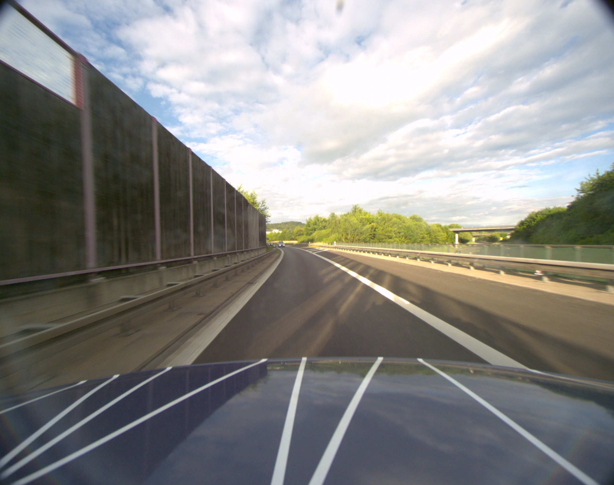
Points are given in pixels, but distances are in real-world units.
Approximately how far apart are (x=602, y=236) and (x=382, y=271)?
42.2 metres

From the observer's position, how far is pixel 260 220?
82.3ft

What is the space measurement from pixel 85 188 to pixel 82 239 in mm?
951

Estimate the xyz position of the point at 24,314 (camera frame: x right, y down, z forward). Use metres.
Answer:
(-3.93, 1.00, 3.07)

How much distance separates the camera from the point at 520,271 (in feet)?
21.8

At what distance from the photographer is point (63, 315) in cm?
357

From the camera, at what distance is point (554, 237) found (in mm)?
44601

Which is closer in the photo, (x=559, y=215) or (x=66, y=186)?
(x=66, y=186)

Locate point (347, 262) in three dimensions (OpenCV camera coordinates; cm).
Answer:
(279, 139, 1570)

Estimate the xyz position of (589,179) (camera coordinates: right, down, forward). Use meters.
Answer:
(46.95, -10.42, 37.95)

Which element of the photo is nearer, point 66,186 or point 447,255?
point 66,186

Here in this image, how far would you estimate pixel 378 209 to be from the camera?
74249 millimetres

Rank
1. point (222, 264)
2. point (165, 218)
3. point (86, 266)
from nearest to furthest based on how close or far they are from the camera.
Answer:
point (86, 266)
point (165, 218)
point (222, 264)

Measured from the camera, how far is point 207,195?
961 centimetres

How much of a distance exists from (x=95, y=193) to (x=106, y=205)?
0.33 metres

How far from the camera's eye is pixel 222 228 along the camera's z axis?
1162cm

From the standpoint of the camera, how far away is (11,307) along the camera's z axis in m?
3.08

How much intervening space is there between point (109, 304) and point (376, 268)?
10543 mm

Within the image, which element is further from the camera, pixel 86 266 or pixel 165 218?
pixel 165 218

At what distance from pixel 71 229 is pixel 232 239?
9.47 metres

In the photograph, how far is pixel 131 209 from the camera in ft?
17.2

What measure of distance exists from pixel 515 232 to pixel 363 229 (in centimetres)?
7022

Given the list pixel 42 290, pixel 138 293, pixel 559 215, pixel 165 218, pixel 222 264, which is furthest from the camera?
pixel 559 215
